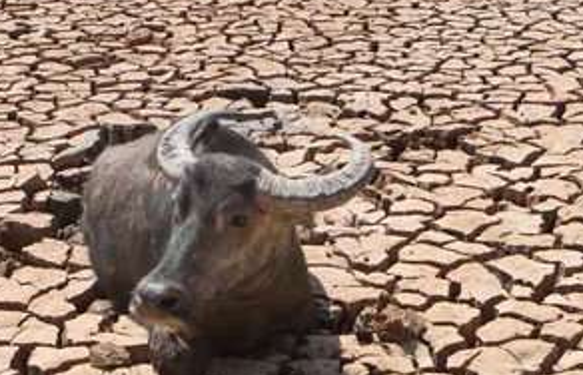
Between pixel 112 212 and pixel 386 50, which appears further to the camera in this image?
pixel 386 50

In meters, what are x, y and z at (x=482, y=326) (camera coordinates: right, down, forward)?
(0.66, 0.48, 4.19)

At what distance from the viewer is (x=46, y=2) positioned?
29.9 ft

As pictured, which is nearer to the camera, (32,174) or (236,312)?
(236,312)

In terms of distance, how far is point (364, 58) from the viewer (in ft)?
24.7

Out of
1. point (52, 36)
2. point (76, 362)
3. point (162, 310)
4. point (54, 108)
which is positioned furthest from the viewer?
point (52, 36)

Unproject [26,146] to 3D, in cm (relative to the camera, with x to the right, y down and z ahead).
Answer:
(-129, -20, 599)

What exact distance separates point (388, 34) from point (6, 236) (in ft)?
12.4

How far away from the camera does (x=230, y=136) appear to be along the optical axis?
3.96 metres

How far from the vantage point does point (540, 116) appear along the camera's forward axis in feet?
20.8

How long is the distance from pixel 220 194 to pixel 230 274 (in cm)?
24

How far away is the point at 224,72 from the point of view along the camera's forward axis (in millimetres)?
7205

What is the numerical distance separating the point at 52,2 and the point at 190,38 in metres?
1.58

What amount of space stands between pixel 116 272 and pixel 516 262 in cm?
152

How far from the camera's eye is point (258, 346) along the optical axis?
3.97 meters

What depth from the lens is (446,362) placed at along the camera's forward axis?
3948 mm

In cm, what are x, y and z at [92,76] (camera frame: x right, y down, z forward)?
(-117, -65, 720)

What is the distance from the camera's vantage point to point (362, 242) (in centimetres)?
488

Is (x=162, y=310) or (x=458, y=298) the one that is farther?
(x=458, y=298)

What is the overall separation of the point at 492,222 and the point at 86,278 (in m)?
1.69

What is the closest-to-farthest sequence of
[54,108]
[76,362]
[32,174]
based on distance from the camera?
[76,362], [32,174], [54,108]

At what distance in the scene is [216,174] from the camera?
11.6ft

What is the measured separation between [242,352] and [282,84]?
3.20 m
